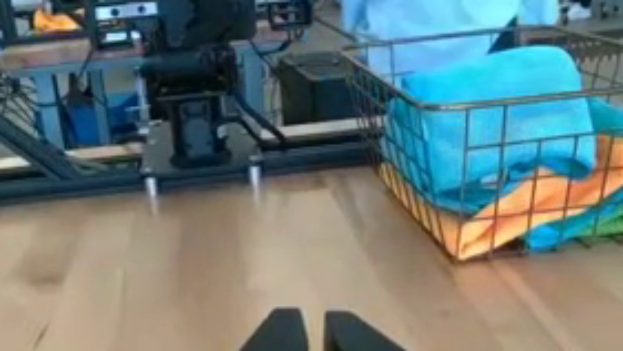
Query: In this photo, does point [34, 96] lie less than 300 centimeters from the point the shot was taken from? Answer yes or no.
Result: yes
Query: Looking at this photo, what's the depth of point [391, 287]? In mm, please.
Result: about 520 millimeters
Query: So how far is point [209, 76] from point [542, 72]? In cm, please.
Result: about 31.3 centimeters
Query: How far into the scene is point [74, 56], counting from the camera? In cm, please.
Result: about 189.3 centimeters
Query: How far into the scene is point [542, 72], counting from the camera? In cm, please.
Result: about 59.3 centimeters
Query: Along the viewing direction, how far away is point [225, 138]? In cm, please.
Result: about 78.1 centimeters
